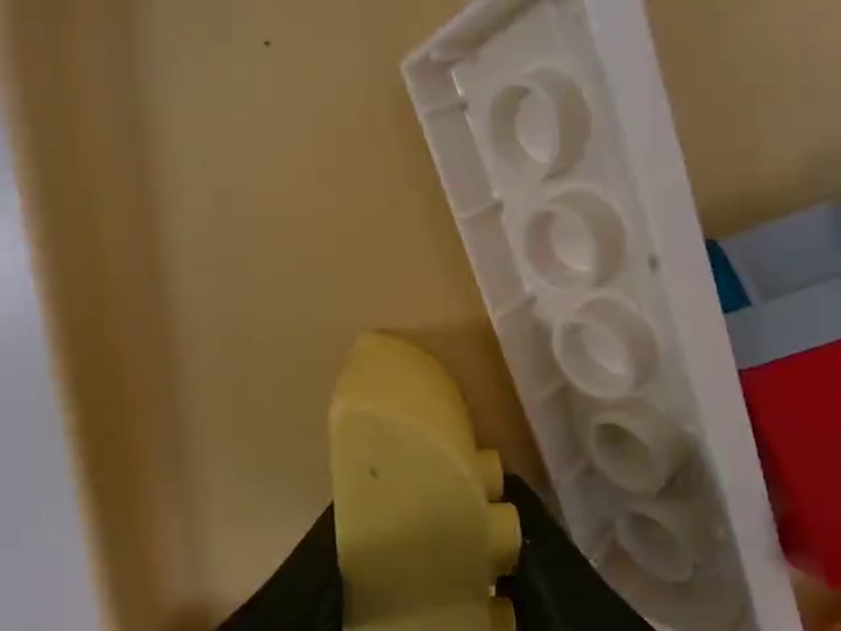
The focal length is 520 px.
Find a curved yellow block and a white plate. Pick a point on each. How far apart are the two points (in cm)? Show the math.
Curved yellow block: at (402, 514), depth ≈ 6.4 cm
White plate: at (701, 330), depth ≈ 6.3 cm
Offset in the image plane ≈ 4.3 cm
Depth offset = 6.4 - 6.3 = 0.1 cm
Straight-line distance = sqrt(offset in the image plane^2 + depth offset^2) = sqrt(4.3^2 + 0.1^2) = 4.3 cm
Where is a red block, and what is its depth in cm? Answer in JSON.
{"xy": [807, 448], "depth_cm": 7.1}
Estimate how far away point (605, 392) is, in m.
0.075
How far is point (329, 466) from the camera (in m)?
0.099
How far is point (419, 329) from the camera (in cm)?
9.2
